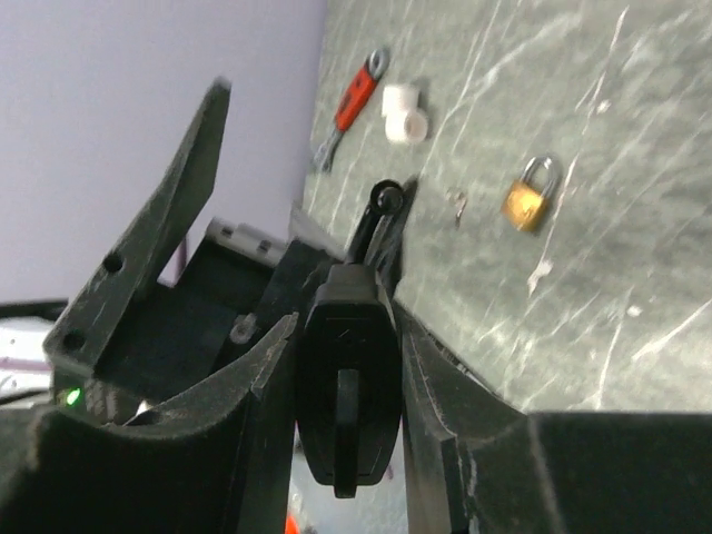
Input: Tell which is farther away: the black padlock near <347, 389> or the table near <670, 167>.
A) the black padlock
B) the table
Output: B
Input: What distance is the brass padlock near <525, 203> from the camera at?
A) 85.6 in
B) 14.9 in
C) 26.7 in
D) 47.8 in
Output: B
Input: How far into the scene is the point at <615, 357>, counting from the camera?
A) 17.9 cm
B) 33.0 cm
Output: B
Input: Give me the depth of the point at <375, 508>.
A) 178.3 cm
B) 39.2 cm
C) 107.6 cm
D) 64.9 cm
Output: D
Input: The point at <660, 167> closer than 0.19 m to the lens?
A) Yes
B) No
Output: B
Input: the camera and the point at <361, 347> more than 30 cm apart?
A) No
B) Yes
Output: A
